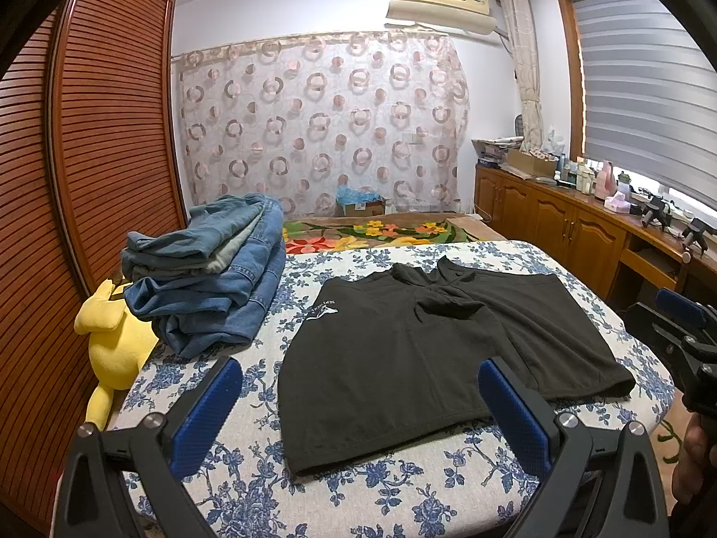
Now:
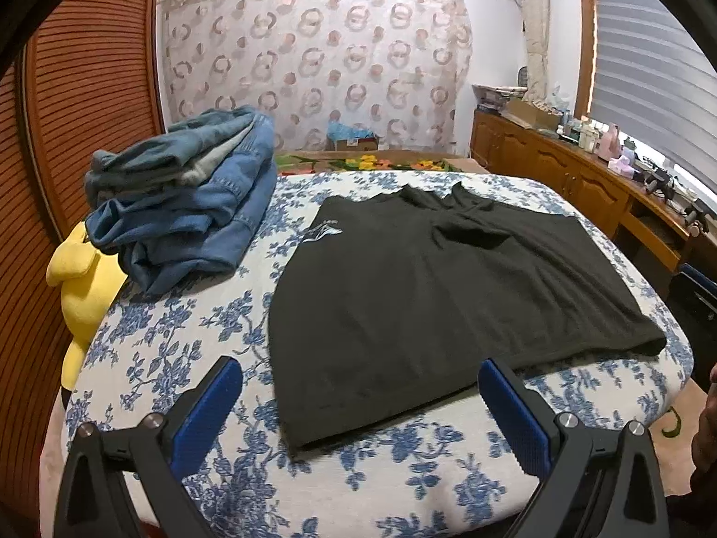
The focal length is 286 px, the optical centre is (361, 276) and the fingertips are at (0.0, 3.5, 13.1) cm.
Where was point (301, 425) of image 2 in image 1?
[300, 459]
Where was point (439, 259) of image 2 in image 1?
[419, 331]
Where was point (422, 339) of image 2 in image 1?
[397, 398]
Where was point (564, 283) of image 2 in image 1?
[532, 342]
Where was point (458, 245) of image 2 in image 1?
[436, 318]
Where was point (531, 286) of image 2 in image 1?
[498, 349]
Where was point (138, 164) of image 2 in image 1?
[170, 252]
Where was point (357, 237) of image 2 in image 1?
[351, 315]
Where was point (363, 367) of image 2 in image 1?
[349, 420]
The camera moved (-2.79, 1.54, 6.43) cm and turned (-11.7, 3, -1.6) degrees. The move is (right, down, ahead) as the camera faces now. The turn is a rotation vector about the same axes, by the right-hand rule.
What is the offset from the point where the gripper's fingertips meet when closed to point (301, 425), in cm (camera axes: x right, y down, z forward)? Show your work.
In image 1: (300, 459)
Lens distortion: too large to triangulate
Depth ~ 14.1 cm
Right of the camera ~ -3.3 cm
Down from the camera ~ 8.3 cm
Offset = (right, down, depth) - fingertips = (-3.3, 8.3, 14.1) - (0.0, 3.5, 13.1) = (-3.3, 4.8, 1.0) cm
Would closing now pinch that exact spot? no
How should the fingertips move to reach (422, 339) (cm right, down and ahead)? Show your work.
In image 1: (397, 398)
Lens distortion: small
Without the rotation = (397, 398) rotated by (11.7, -3, 1.6) degrees = (378, 334)
Disparity in x = 378 - 422 = -44 px
Pixels from centre = 378 - 361 = 17 px
Depth = (focal length * move right - pixels from centre * move ahead) / disparity = (286 * (-2.79) - 17 * 6.43) / (-44) = (-797.94 - 109.31) / (-44) = -907.25 / (-44) = 20.6 cm
Right of the camera ~ 4.6 cm
Down from the camera ~ 4.7 cm
Offset = (right, down, depth) - fingertips = (4.6, 4.7, 20.6) - (0.0, 3.5, 13.1) = (4.6, 1.2, 7.5) cm
Would closing now pinch that exact spot? no
